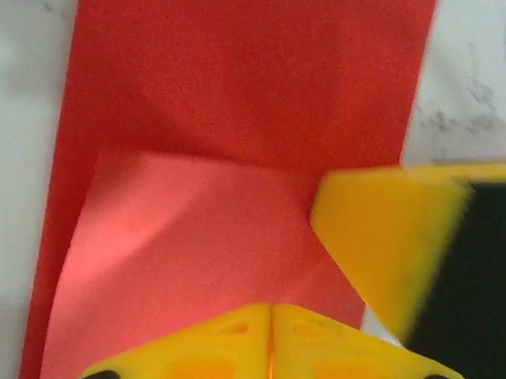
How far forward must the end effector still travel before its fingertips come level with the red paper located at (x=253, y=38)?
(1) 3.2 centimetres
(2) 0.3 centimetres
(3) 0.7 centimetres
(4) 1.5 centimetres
(1) 3.2 centimetres
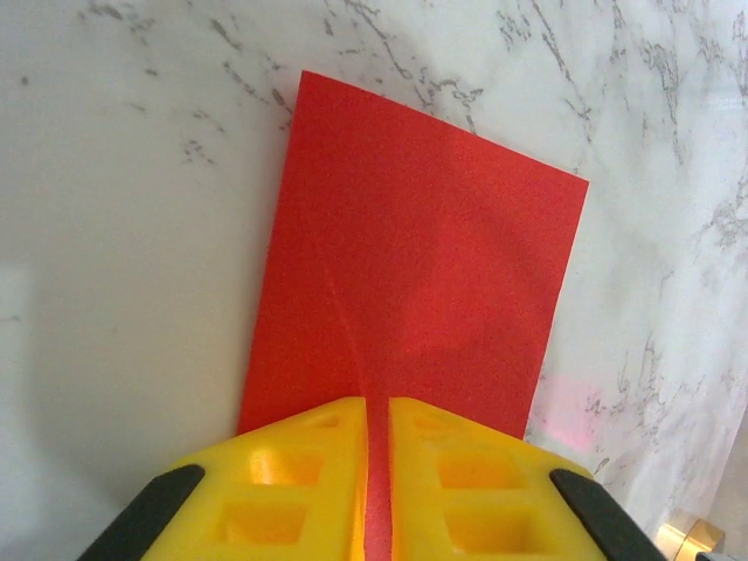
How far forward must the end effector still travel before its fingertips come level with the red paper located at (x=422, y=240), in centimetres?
1.7 centimetres
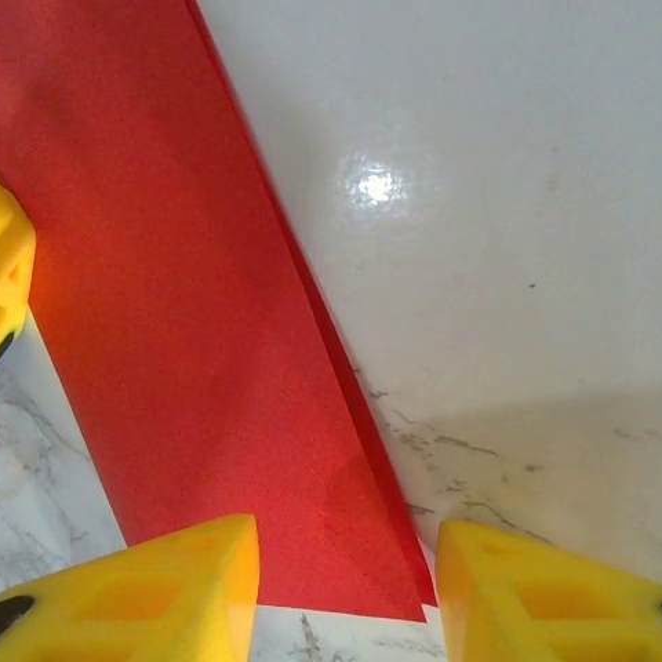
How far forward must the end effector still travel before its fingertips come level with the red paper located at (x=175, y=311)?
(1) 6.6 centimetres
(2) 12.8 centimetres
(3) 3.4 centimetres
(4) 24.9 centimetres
(3) 3.4 centimetres
